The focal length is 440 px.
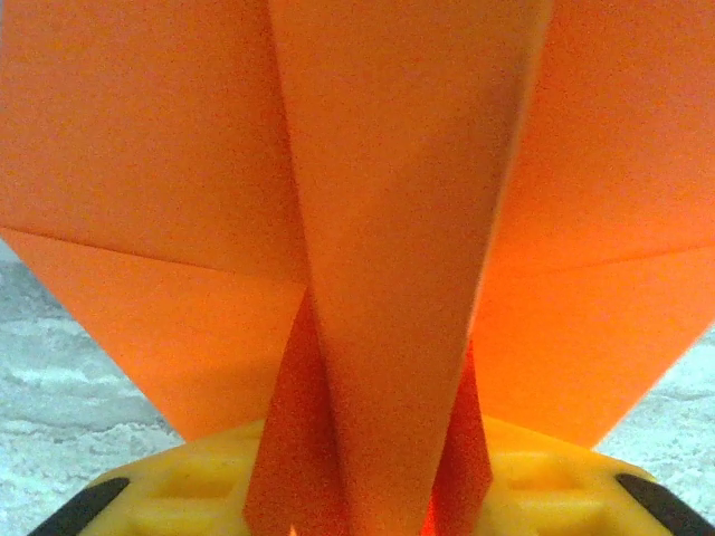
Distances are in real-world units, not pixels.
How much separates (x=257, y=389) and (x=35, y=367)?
0.04 meters

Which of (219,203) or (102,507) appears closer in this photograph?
(102,507)

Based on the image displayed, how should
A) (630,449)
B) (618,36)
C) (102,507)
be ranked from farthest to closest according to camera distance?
(630,449) > (618,36) > (102,507)

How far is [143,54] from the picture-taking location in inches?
2.80

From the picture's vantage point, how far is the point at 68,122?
0.241 feet

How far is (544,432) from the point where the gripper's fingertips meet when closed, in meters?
0.04

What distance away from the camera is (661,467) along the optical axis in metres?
0.10

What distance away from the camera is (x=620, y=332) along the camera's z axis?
0.300 ft

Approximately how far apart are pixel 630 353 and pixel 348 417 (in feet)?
0.21

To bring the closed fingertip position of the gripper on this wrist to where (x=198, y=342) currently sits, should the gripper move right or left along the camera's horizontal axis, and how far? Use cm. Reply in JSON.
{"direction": "left", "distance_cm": 3.3}

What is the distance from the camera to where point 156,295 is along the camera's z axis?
82 millimetres

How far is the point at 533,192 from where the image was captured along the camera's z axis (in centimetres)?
8.4

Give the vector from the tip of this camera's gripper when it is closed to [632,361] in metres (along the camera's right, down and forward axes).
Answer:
(0.057, -0.015, 0.001)

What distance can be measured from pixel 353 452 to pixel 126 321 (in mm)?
49

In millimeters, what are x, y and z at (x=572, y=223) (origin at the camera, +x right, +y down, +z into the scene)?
(41, -9, 86)

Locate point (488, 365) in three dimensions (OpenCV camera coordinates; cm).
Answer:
(2.6, 2.0, 9.0)

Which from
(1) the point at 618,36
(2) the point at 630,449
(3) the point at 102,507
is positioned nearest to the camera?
(3) the point at 102,507

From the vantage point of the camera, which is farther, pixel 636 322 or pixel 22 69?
pixel 636 322

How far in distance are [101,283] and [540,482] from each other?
84mm

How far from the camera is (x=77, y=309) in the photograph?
0.08m

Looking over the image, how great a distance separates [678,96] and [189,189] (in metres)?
0.09

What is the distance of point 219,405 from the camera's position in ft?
0.29

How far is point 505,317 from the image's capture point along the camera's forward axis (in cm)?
8.9

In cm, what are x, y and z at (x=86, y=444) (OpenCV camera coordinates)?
(-5.7, 3.6, 8.9)

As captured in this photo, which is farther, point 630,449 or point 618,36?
point 630,449

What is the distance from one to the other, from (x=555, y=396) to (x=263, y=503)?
6.4 centimetres
